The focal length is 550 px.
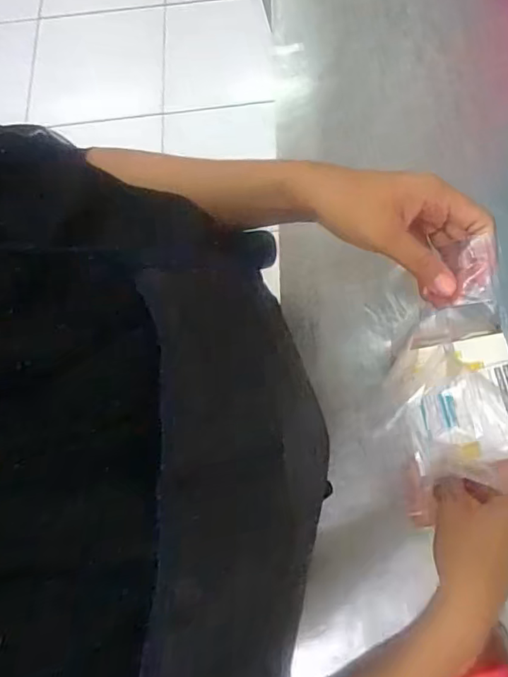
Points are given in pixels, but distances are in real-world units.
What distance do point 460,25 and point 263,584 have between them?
0.701m

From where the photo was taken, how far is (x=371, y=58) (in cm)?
69.6

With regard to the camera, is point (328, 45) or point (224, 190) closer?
point (224, 190)

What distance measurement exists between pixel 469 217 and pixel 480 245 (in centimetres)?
1.9

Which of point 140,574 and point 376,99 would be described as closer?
point 140,574

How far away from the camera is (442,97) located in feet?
2.246

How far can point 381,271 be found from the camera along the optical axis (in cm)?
65.7

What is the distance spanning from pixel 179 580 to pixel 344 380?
1.194ft

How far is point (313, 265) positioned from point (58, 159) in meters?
0.419

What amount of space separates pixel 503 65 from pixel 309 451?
0.585 m

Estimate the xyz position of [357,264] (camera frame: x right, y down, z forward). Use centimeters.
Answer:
(12.9, -9.2, 66.6)

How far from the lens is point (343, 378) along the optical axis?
0.676 metres

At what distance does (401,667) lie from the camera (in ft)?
1.364

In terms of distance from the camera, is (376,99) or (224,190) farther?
(376,99)

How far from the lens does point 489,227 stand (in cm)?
31.5

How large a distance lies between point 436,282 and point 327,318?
365 mm

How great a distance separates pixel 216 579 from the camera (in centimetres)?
35.2

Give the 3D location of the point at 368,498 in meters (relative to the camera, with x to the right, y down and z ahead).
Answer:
(0.127, 0.155, 0.628)

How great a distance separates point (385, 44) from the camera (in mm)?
682

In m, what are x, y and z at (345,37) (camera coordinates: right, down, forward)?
(0.125, -0.430, 0.696)

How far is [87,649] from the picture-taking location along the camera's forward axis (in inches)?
12.99
